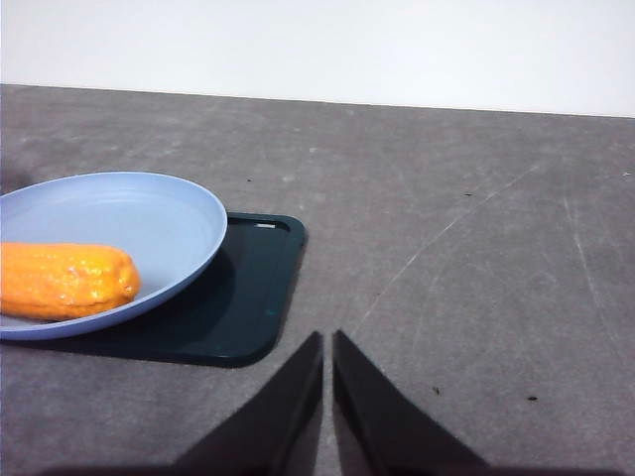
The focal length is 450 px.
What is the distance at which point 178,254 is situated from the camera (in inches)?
13.47

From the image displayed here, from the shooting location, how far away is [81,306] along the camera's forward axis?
0.816 ft

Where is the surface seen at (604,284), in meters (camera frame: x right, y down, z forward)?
(0.210, 0.036, 0.338)

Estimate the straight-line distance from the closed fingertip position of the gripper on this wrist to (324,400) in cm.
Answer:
13.7

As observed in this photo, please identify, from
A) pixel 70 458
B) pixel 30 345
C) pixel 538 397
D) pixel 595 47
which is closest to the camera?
pixel 70 458

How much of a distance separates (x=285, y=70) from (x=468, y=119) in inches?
11.32

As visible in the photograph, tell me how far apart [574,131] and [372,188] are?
34.8cm

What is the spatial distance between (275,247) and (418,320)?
129 mm

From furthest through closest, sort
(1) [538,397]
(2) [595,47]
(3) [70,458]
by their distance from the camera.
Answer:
1. (2) [595,47]
2. (1) [538,397]
3. (3) [70,458]

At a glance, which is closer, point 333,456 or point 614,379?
point 333,456

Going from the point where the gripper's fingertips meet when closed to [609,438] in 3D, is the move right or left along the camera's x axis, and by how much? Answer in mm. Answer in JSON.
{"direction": "right", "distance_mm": 145}

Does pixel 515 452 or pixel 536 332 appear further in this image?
pixel 536 332

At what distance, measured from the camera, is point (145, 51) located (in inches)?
27.66

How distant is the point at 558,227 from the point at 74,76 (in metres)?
0.74

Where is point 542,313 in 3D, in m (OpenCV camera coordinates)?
(0.149, 0.053, 0.308)

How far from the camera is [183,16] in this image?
67.1cm

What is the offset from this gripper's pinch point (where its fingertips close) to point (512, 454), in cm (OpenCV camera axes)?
(9.1, 7.8, 9.9)

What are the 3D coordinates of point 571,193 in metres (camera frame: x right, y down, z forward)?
(0.251, -0.044, 0.460)

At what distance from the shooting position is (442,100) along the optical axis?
690mm

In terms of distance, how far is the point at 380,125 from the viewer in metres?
0.62

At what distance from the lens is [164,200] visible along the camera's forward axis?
1.288ft

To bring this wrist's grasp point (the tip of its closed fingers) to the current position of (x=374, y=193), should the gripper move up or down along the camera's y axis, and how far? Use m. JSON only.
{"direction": "up", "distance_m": 0.073}

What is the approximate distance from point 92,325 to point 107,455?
70 millimetres

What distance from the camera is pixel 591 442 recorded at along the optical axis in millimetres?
228

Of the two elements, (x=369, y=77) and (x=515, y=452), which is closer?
(x=515, y=452)

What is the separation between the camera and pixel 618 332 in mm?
295

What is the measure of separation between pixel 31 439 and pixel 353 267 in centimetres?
22.4
